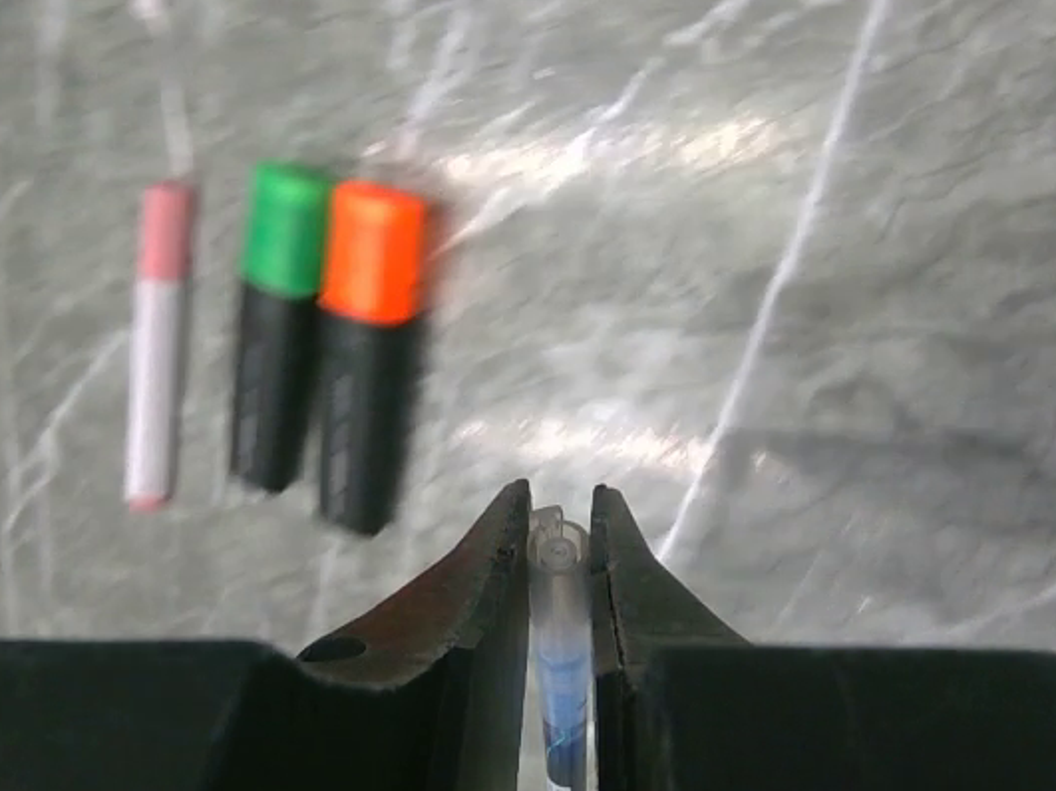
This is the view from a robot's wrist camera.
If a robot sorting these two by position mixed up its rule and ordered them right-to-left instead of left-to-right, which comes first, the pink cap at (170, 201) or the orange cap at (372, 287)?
The orange cap.
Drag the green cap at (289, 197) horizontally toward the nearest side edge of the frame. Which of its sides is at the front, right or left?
Left.
